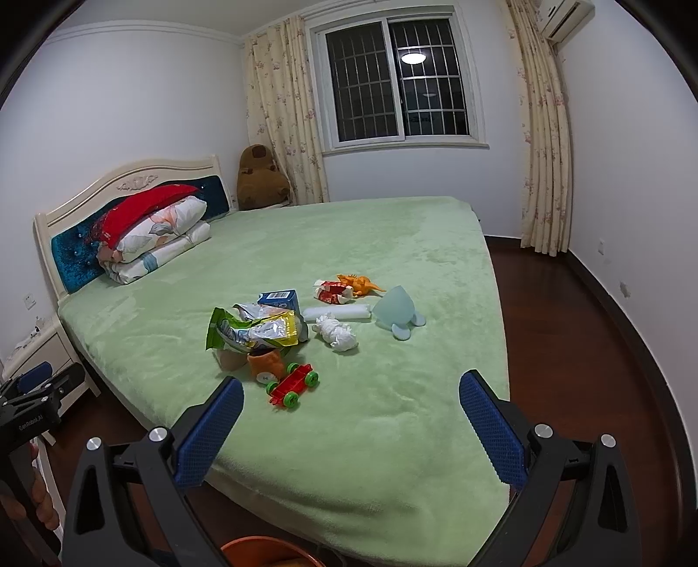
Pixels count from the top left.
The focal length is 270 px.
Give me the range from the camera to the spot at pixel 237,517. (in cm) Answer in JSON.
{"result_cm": 54.5}
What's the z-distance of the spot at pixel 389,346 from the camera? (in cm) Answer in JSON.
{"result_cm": 37.6}
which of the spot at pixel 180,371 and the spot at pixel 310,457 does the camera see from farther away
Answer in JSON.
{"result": "spot at pixel 180,371"}
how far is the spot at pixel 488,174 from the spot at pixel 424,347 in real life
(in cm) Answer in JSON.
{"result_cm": 217.8}
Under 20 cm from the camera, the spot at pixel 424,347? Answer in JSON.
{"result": false}
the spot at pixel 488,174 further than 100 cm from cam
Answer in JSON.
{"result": true}
